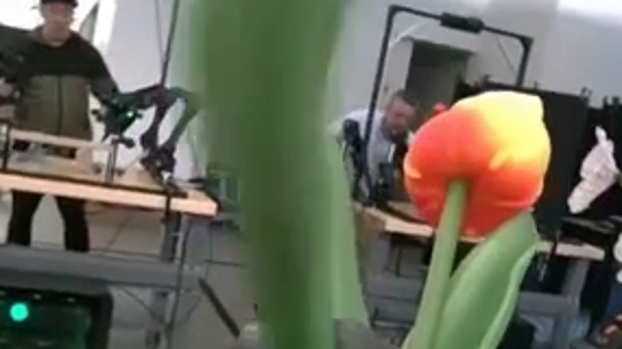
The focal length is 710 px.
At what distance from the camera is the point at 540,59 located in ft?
14.548

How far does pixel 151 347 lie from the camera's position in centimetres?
313.1

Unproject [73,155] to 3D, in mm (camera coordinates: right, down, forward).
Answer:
(-971, -75, 2815)

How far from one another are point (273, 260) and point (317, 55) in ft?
0.085

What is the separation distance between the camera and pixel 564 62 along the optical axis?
4.467 m

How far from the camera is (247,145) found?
0.283ft

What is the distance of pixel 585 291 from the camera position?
3.686 meters

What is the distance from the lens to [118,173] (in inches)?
111.20

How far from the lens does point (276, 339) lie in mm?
92

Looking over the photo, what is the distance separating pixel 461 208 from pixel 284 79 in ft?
0.269

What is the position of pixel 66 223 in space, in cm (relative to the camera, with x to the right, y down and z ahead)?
(-103.7, 20.7, 290.6)

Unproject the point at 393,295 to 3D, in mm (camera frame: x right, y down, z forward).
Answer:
(387, 580, 3385)

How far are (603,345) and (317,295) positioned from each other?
3.649 metres

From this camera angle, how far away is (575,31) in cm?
447.4

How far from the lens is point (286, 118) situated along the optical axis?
0.280ft

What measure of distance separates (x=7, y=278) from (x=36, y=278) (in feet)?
0.329

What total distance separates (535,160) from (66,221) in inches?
116.20
